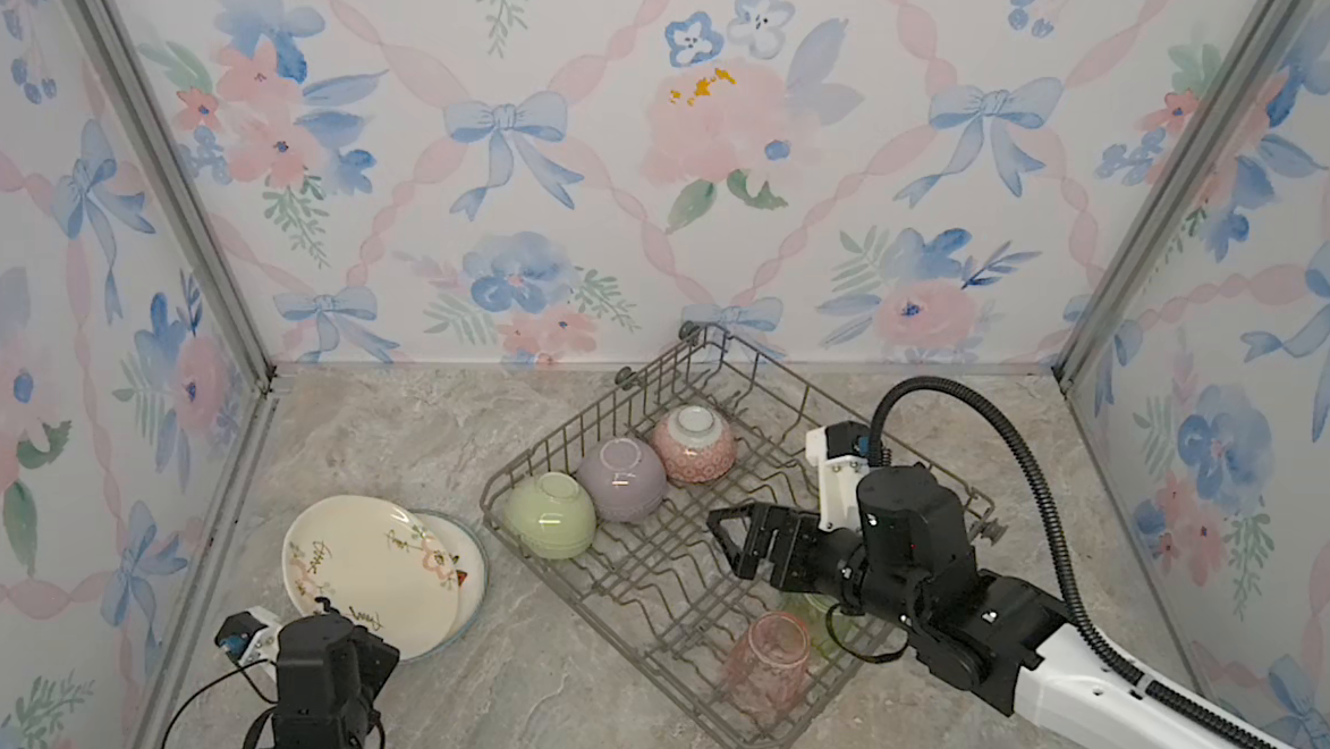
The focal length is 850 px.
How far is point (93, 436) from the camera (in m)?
0.873
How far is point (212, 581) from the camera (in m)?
1.031
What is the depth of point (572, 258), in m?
1.126
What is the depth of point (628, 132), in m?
0.995
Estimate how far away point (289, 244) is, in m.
1.106
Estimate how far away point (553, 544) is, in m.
0.978
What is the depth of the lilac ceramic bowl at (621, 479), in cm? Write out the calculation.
Endpoints: (590, 510), (652, 448)
True span ≈ 10.7 cm
Span in the image = √((652 - 590)² + (510 - 448)²) = 88 px
Depth = focal length × true span / span in the image = 850 × 10.7 / 88 = 103.4 cm
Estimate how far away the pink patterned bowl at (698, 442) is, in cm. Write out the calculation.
Endpoints: (669, 413), (727, 472)
True span ≈ 10.6 cm
Span in the image = √((727 - 669)² + (472 - 413)²) = 83 px
Depth = focal length × true span / span in the image = 850 × 10.6 / 83 = 108.6 cm
